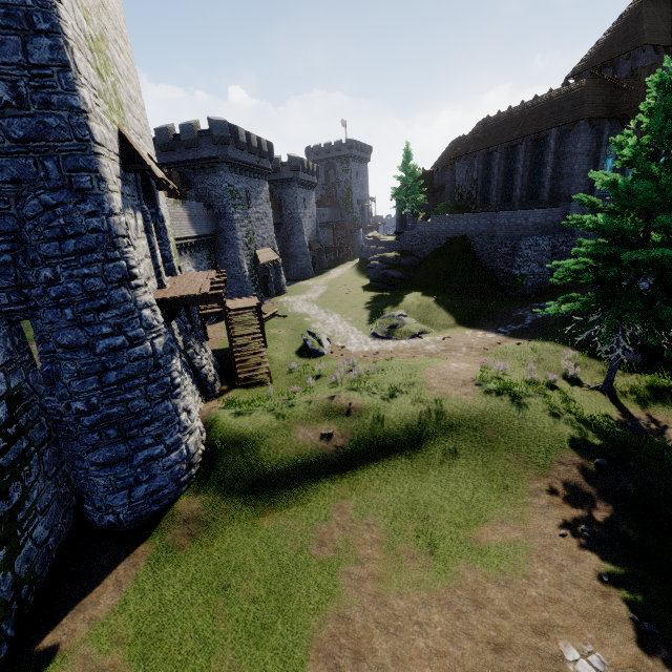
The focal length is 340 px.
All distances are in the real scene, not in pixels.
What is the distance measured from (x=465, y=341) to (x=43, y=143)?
68.4ft

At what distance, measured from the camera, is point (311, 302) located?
36375 mm

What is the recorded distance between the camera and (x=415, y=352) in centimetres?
2119

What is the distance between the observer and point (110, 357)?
340 inches

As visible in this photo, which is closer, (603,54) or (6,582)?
(6,582)

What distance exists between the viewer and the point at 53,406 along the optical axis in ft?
28.6

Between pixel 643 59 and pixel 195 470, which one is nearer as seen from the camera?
pixel 195 470

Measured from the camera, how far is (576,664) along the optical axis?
6137 mm

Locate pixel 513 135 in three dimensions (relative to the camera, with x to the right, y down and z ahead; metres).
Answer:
(16.01, -18.00, 30.23)

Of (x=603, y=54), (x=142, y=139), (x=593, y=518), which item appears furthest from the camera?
(x=603, y=54)

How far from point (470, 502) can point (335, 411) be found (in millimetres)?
5498

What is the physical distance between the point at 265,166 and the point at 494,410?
35.5 m

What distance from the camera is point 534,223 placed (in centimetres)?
2520

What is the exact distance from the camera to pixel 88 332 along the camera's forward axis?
27.5 feet

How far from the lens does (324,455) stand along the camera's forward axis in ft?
38.0

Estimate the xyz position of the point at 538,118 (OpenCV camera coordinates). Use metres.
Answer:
(17.07, -18.40, 28.38)

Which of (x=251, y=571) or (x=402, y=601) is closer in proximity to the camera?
(x=402, y=601)

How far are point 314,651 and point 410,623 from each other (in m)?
2.03

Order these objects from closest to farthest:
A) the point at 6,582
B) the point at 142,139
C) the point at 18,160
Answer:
the point at 6,582
the point at 18,160
the point at 142,139

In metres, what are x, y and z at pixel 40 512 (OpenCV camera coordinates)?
(-7.39, 4.42, 8.40)

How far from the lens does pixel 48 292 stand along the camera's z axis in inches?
321

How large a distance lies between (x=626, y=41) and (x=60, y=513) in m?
48.7

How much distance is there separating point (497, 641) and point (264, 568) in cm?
538
